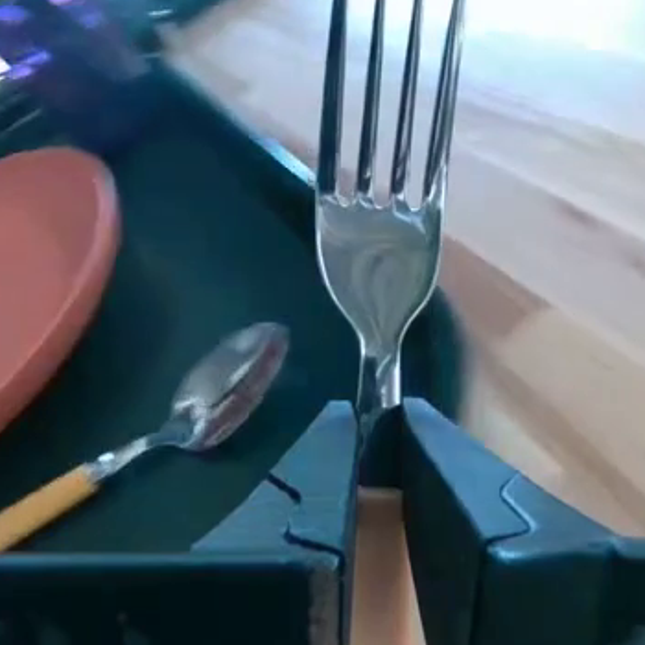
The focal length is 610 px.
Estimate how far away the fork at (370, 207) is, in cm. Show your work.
True size: about 2.3 cm
Edges: (315, 203), (440, 214)
Size in pixels = sqrt((440 - 315)^2 + (214 - 203)^2) = 125 px
Depth = focal length * true size / size in pixels = 610 * 2.3 / 125 = 11.2 cm
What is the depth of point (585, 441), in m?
0.194
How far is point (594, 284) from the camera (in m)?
0.227
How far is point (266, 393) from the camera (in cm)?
25.2
